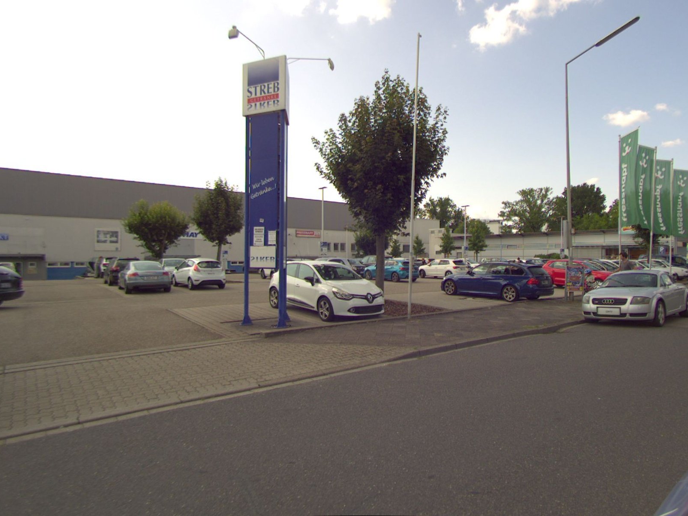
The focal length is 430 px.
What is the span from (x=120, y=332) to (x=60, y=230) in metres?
54.7

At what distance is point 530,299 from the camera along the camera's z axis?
1550cm

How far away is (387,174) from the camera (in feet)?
42.8

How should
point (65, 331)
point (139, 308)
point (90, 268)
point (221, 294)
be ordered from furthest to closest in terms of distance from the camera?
point (90, 268) → point (221, 294) → point (139, 308) → point (65, 331)

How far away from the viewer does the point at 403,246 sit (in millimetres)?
79046

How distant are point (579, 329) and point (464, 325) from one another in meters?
2.85

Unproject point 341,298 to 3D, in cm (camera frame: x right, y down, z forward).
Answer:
(-5, 97, 1058)

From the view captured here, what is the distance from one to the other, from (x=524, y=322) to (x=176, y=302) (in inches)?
448

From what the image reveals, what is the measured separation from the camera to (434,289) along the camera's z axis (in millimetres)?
19957

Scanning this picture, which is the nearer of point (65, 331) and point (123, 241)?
point (65, 331)

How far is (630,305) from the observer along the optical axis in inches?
389

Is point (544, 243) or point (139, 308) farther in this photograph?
point (544, 243)

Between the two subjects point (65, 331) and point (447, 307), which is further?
point (447, 307)

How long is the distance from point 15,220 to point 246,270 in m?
55.2

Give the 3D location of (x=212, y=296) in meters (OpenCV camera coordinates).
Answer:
(-5.23, 1.49, 17.28)

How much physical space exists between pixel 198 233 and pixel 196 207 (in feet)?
5.80

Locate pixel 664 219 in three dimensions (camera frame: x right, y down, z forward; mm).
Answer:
(17620, -2014, 22608)

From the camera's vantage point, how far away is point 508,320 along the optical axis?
10803mm

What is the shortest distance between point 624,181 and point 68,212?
5921cm

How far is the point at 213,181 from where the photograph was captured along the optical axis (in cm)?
2652

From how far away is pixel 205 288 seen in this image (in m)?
21.7

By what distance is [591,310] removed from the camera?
34.4 ft

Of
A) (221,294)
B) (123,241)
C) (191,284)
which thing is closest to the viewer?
(221,294)
